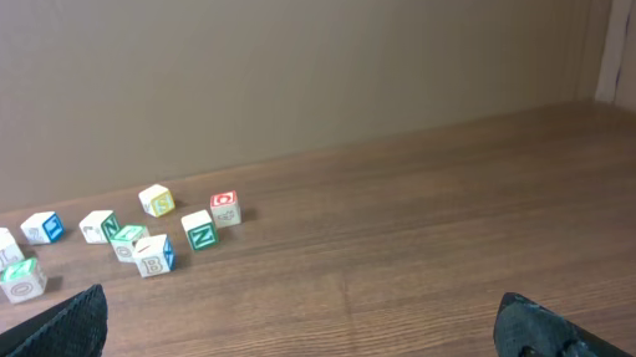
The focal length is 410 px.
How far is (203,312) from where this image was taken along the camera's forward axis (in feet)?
1.180

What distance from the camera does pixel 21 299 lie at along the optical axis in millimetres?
408

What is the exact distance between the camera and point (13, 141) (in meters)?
0.561

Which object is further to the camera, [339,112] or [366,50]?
[339,112]

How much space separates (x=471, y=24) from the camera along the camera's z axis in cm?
58.4

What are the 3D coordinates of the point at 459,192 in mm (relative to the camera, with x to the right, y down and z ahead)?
(163, 16, 474)

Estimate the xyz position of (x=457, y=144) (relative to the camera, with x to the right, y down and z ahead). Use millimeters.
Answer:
(198, -48, 584)

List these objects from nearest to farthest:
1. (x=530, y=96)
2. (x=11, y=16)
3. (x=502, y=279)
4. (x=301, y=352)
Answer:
(x=301, y=352), (x=502, y=279), (x=11, y=16), (x=530, y=96)

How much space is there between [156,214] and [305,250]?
227 mm

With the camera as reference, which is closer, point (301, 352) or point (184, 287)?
point (301, 352)

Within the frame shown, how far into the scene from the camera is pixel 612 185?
44.2 centimetres

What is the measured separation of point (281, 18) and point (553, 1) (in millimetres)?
394

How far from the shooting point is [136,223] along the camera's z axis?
52.1 cm

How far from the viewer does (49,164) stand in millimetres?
586

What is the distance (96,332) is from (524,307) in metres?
0.094

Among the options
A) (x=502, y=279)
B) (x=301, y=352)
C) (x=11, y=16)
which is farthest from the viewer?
(x=11, y=16)

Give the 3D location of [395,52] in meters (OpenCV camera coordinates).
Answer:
(0.112, -0.183, 0.587)

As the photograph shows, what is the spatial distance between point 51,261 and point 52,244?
0.152 feet

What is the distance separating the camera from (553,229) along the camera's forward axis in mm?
394

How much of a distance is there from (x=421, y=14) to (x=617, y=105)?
0.338 m

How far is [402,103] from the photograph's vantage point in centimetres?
62.6

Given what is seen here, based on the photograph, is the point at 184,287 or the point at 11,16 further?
the point at 11,16

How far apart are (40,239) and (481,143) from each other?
0.603 meters
